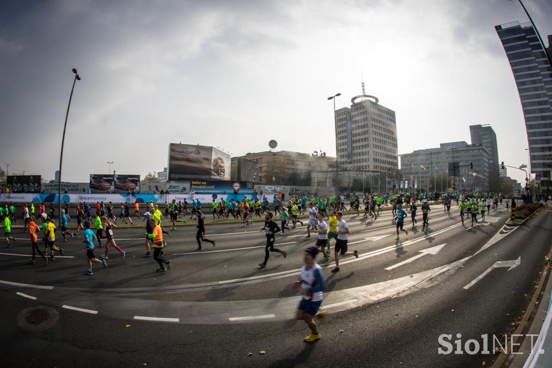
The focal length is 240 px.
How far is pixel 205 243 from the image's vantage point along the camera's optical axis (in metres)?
13.5

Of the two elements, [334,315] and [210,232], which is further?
[210,232]

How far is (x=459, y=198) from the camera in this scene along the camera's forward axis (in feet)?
214

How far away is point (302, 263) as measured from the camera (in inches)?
365

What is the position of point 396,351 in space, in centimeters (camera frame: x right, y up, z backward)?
(205, -287, -411)

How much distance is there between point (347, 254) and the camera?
885 cm

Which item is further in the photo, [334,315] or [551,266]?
[551,266]

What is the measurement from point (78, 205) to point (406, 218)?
30.8 meters

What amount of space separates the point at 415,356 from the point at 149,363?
4332 millimetres

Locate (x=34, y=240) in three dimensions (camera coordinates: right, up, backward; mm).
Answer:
(-9928, -2323, -10014)

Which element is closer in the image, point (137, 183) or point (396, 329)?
point (396, 329)

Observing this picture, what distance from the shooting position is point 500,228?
1790 centimetres

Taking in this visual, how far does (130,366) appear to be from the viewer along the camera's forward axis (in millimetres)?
3838

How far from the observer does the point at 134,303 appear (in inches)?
240

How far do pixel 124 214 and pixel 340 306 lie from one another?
24.9 meters

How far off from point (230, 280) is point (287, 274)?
6.09 ft

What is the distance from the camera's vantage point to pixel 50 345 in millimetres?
4417

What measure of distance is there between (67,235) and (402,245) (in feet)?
68.4

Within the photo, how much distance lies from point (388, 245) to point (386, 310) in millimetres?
7349

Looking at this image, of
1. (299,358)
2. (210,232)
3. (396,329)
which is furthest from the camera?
(210,232)

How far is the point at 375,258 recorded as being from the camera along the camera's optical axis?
9843mm

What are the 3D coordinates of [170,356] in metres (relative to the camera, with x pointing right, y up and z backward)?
(-1.77, -2.90, -4.10)

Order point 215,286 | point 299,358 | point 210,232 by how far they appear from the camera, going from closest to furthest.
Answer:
1. point 299,358
2. point 215,286
3. point 210,232
